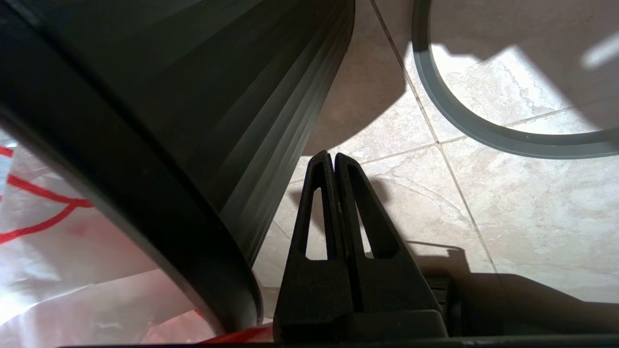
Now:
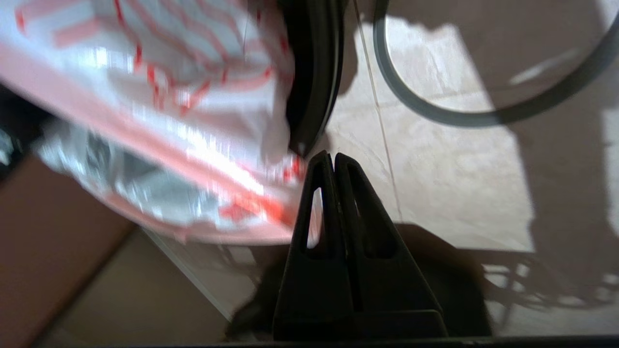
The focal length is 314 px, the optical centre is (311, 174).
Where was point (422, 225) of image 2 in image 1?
[527, 276]
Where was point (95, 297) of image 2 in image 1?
out of view
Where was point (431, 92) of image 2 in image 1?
[514, 116]
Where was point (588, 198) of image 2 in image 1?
out of view
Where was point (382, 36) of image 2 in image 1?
[430, 61]
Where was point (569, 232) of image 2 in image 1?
out of view
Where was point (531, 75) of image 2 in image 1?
out of view
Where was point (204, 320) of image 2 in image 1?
out of view
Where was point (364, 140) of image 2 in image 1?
[428, 185]
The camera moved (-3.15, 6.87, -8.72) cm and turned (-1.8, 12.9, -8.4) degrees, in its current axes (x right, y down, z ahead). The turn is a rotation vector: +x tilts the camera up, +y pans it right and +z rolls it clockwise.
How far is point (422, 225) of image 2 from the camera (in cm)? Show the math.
Same point in image 1: (527, 276)
Lens distortion: small
With the camera's turn undone = (527, 276) rotated by (1.8, -12.9, 8.4) degrees = (420, 277)
Shift in y = 277 - 225 = 52 px
Pixels from centre = 277 - 174 = 103 px
Depth = (focal length · move down - pixels from centre · move ahead) / shift = (314 · 6.87 - 103 · (-8.72)) / 52 = (2157.18 - (-898.16)) / 52 = 3055.34 / 52 = 58.8 cm
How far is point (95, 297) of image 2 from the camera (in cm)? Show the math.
Same point in image 1: out of view, so can't triangulate
Depth by eye ≈ 73.1 cm
